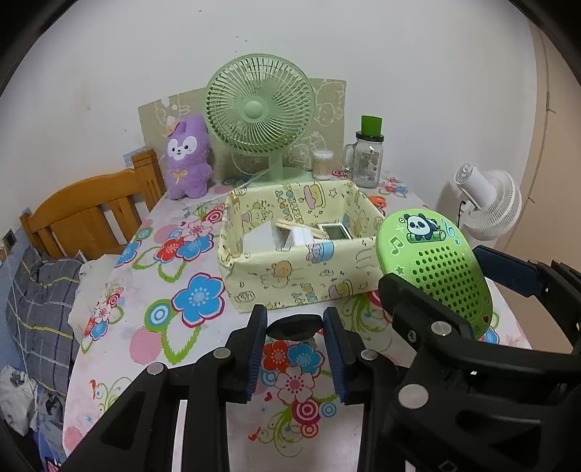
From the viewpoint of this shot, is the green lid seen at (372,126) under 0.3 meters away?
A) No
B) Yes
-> A
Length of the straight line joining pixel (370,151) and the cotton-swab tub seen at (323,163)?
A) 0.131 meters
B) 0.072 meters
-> A
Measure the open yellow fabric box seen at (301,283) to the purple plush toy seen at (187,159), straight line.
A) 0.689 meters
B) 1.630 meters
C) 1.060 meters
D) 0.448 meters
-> D
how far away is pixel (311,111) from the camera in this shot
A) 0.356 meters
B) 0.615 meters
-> A
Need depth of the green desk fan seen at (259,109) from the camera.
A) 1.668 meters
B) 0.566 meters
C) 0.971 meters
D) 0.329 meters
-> D
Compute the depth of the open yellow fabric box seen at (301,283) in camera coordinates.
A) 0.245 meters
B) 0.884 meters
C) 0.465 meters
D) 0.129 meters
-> A
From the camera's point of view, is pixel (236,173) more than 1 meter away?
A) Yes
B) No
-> B
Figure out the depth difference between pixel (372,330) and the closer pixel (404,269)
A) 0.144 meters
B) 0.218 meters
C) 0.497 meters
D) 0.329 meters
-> A
